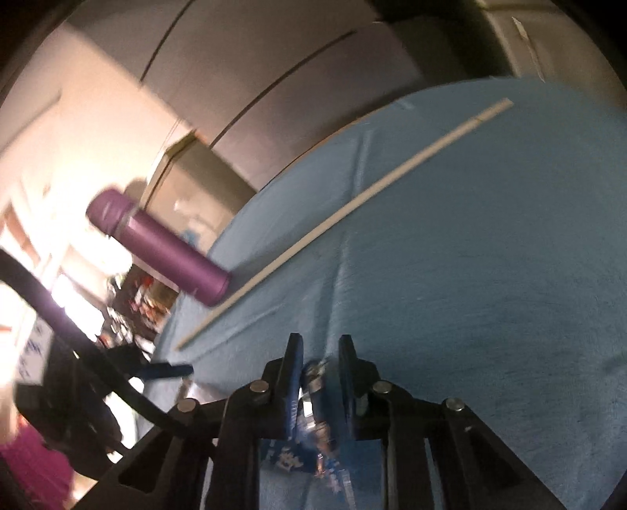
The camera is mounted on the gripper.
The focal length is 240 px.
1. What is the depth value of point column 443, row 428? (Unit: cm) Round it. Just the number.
6
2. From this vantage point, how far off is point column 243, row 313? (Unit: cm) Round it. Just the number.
25
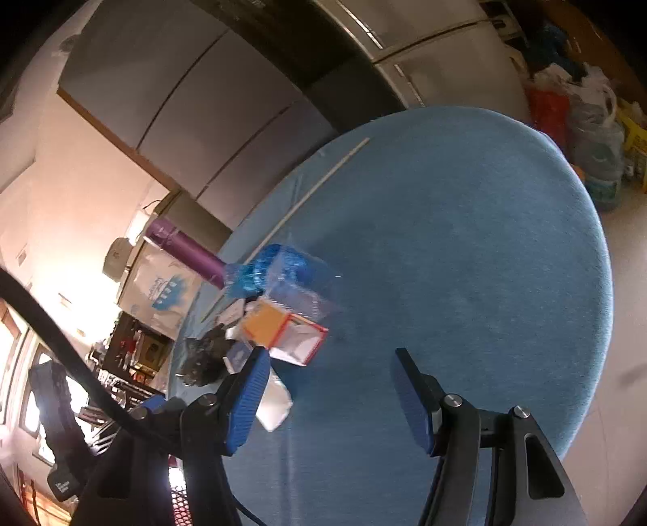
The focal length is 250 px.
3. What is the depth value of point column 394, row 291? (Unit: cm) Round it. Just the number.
23
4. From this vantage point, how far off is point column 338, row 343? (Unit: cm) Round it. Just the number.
23
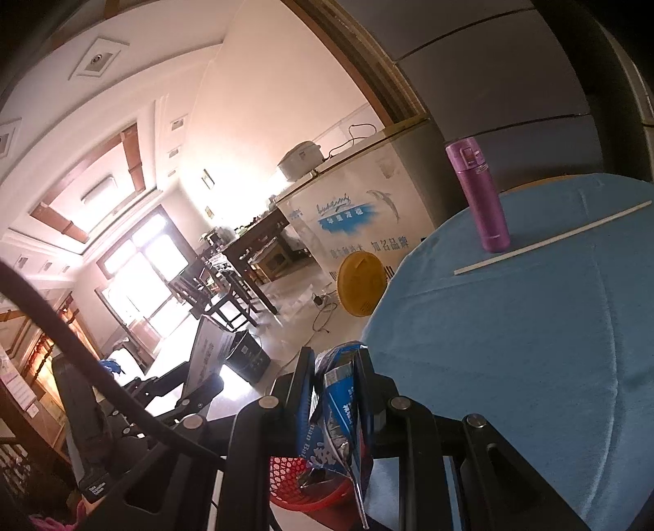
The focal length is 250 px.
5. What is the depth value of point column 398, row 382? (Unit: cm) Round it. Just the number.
33
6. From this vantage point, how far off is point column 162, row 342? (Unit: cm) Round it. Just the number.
407
